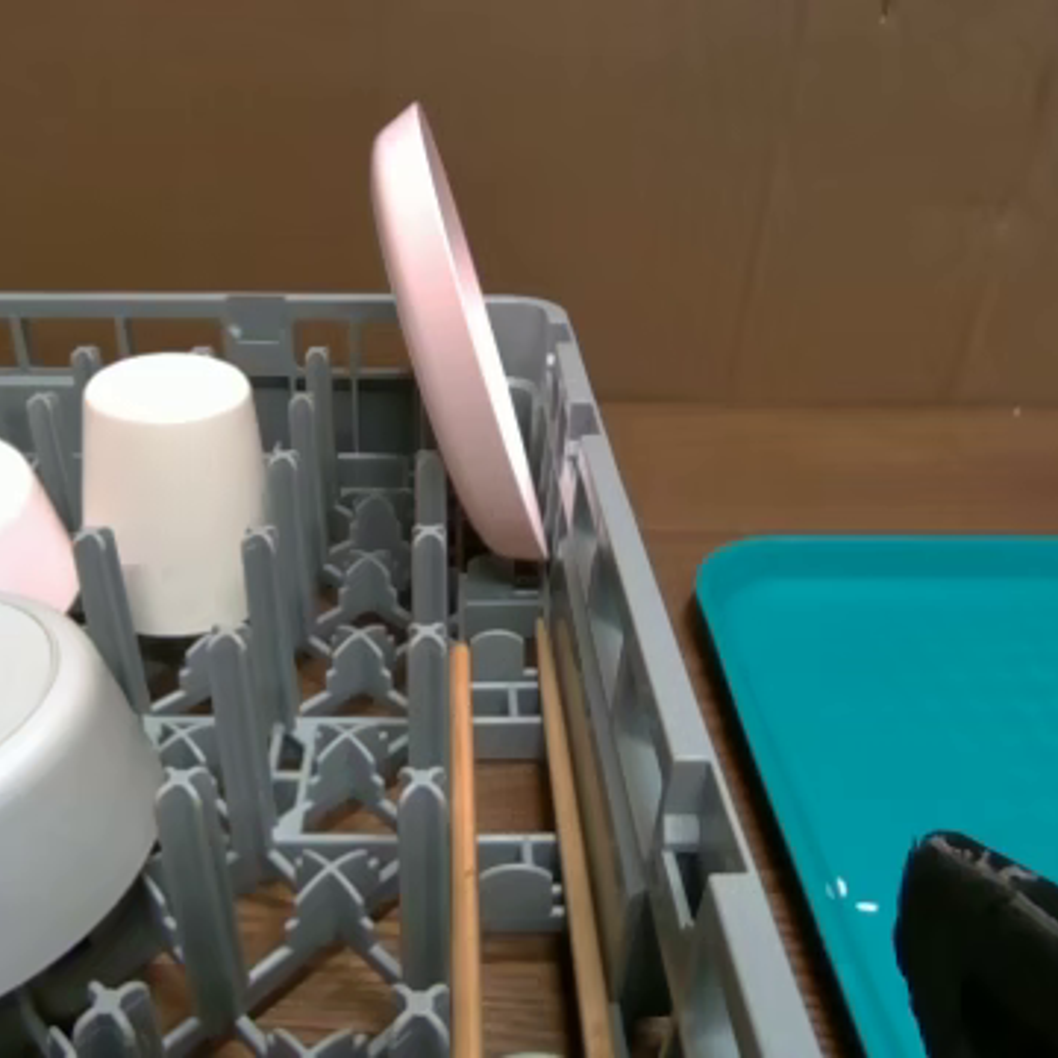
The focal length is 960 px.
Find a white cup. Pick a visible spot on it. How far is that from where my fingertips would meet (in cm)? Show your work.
Where the fingertips would meet: at (438, 869), depth: about 9.5 cm
White cup: at (171, 427), depth: about 31.2 cm
Forward = object depth - fingertip depth = 31.2 - 9.5 = 21.7 cm
Right of the fingertips: about -8.9 cm
Down from the fingertips: about -6.8 cm
Total distance = sqrt(forward^2 + right^2 + down^2) = sqrt(21.7^2 + (-8.9)^2 + (-6.8)^2) = 24.4 cm
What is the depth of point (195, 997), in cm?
23.2
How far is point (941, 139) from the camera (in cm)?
53.0
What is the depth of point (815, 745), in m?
0.34
